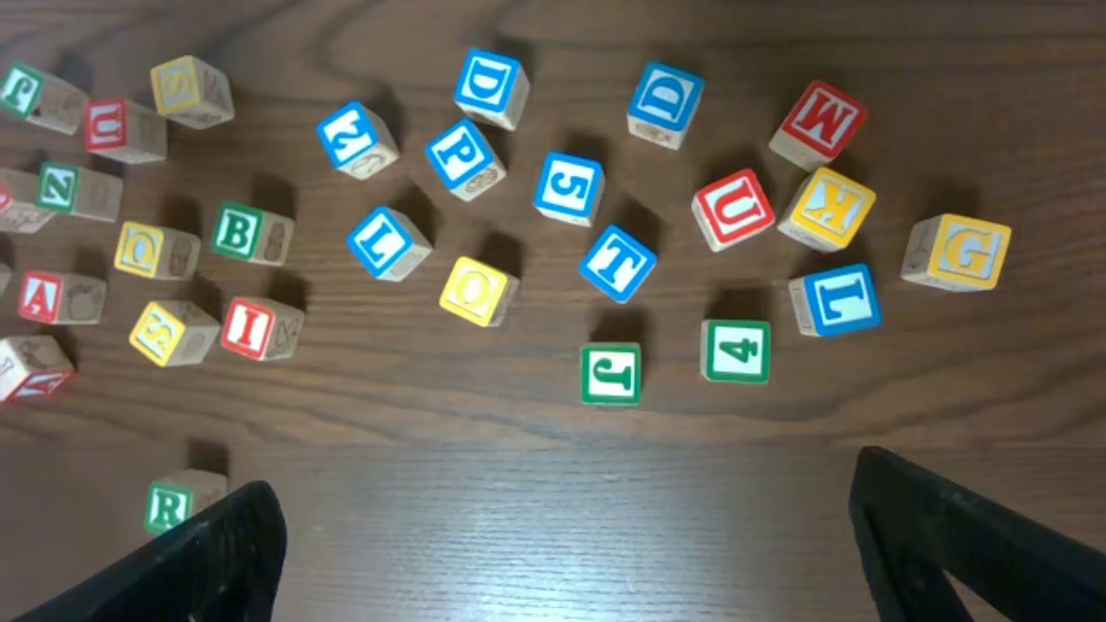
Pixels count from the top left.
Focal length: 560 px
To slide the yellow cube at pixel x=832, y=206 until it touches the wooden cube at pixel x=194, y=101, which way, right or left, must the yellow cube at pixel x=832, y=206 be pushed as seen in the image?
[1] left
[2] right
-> 1
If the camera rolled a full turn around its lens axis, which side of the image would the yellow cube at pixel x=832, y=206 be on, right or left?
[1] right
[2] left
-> 1
